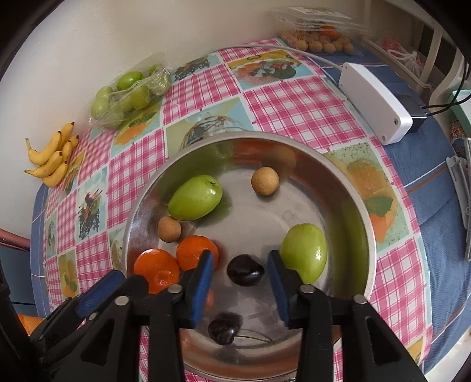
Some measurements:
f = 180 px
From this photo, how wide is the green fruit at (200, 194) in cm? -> 3.5cm, roughly.
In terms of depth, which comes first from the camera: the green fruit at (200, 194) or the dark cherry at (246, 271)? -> I'd say the dark cherry.
